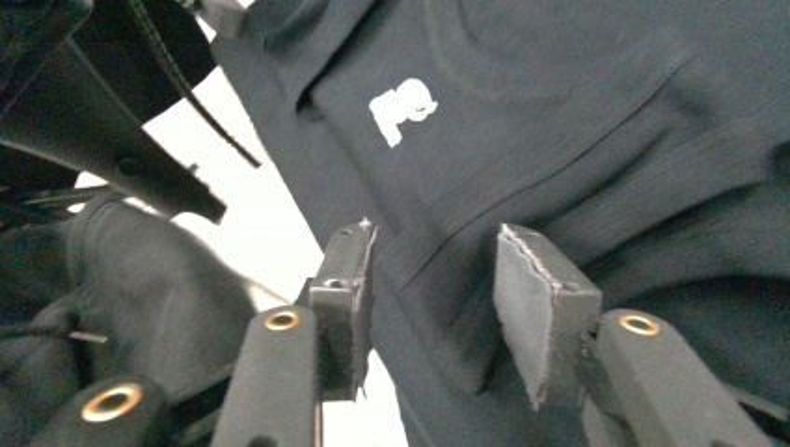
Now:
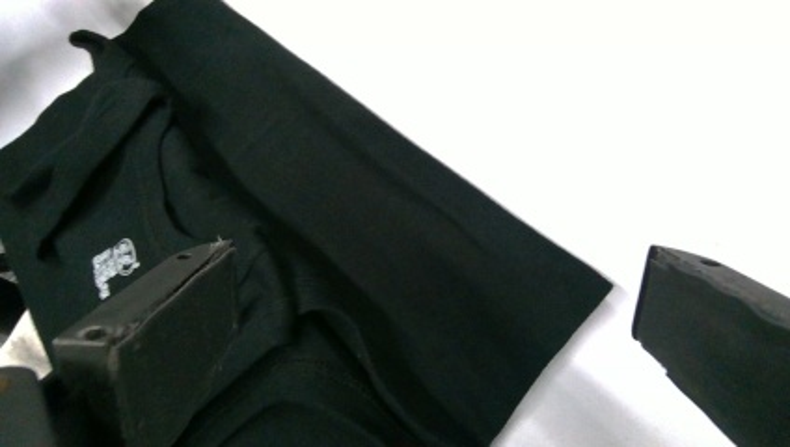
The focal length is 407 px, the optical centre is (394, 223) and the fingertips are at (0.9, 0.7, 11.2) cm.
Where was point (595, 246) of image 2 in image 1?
out of view
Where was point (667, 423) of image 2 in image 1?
out of view
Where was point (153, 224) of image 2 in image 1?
[452, 58]
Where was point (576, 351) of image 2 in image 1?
out of view
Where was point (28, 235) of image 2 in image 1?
[281, 88]
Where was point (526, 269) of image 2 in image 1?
out of view
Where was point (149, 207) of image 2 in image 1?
[443, 41]
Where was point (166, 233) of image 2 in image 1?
[474, 67]
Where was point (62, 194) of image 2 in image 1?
[336, 28]
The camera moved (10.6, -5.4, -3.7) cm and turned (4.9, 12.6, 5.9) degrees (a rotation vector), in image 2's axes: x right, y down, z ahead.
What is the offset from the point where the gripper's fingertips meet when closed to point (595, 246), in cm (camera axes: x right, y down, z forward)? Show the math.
In image 1: out of view, so can't triangulate
Estimated depth: about 16.7 cm
Right of the camera = (x - centre x) * depth / focal length = (595 - 394) * 16.7 / 407 = 8.2 cm
Down from the camera = (y - centre y) * depth / focal length = (246 - 223) * 16.7 / 407 = 0.9 cm
From the fingertips = (right, down, depth) - fingertips = (8.2, 0.9, 16.7) - (0.9, 0.7, 11.2) = (7.3, 0.2, 5.5) cm
Would closing now pinch that exact spot? no
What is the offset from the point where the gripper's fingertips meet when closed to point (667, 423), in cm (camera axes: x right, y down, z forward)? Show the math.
In image 1: out of view, so can't triangulate
Estimated depth: about 13.9 cm
Right of the camera: about 9.5 cm
Down from the camera: about 6.9 cm
From the fingertips = (right, down, depth) - fingertips = (9.5, 6.9, 13.9) - (0.9, 0.7, 11.2) = (8.6, 6.2, 2.7) cm
Would closing now pinch that exact spot? no
